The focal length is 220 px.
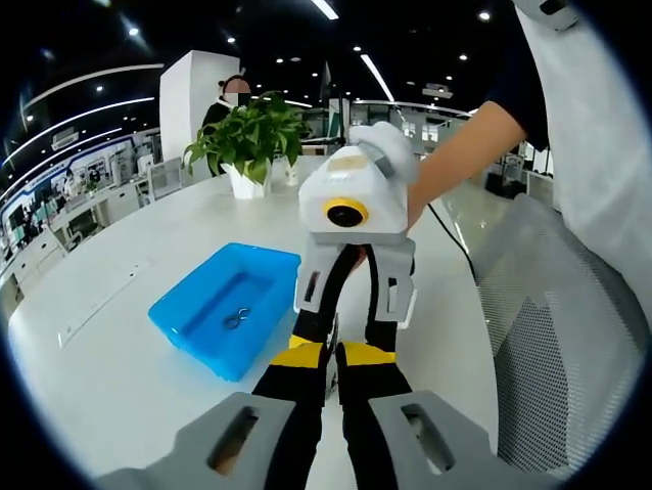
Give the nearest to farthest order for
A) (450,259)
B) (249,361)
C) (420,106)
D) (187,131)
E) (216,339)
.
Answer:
1. (249,361)
2. (216,339)
3. (450,259)
4. (187,131)
5. (420,106)

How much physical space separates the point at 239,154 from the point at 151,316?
19.06 inches

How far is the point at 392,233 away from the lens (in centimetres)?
14.5

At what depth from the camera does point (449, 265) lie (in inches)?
12.84

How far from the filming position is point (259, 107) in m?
0.55

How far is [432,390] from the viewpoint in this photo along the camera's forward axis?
15.1 centimetres

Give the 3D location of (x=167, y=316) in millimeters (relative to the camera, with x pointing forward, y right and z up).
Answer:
(191, -185, -83)

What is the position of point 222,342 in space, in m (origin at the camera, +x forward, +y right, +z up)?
(0.203, -0.116, -0.108)

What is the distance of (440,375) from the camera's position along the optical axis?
0.534 ft

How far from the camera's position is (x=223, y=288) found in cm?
28.0

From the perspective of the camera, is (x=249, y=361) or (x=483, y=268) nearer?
(x=249, y=361)

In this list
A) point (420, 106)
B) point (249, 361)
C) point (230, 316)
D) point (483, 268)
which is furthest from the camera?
point (420, 106)

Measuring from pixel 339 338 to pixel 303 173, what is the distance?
0.91 m

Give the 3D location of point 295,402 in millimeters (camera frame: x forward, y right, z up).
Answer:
(55, -10, -50)

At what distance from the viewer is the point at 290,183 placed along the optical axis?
804mm

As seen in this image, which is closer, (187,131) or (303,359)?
(303,359)

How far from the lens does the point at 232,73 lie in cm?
248.2

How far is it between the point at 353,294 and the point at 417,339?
10.5 cm

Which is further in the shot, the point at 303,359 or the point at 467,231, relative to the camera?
the point at 467,231

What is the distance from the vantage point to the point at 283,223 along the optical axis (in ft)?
1.59

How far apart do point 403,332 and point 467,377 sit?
93 mm

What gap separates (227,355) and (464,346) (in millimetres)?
241

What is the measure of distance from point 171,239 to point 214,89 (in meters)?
3.31
